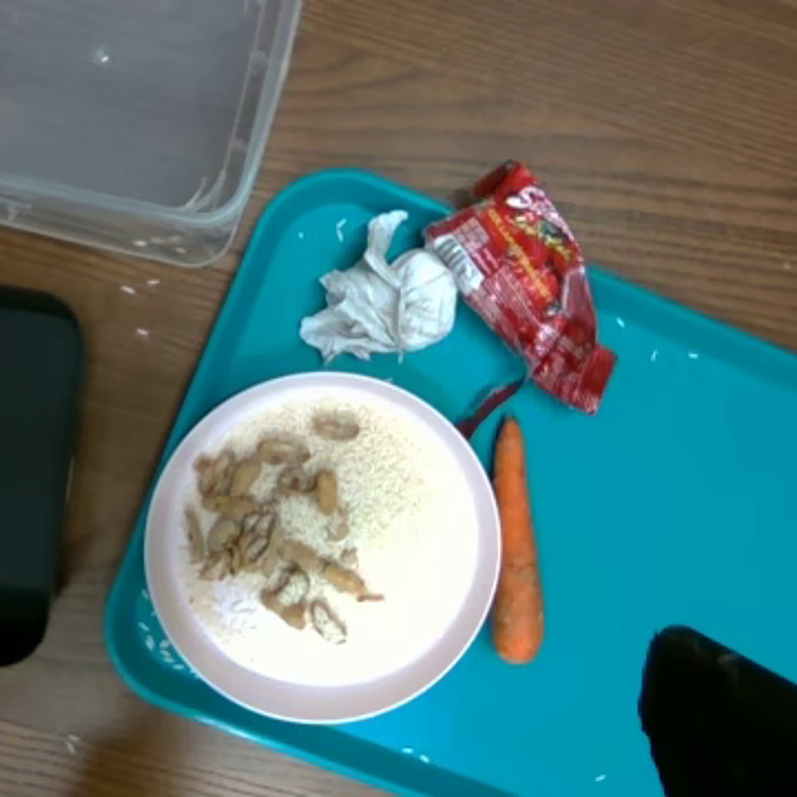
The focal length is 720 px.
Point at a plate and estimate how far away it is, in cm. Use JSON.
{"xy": [284, 698], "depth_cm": 38.5}
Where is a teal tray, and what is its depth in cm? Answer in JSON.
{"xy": [736, 499], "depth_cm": 40.6}
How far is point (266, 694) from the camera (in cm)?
38.5
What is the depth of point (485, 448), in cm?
39.5
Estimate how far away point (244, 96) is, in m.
0.379
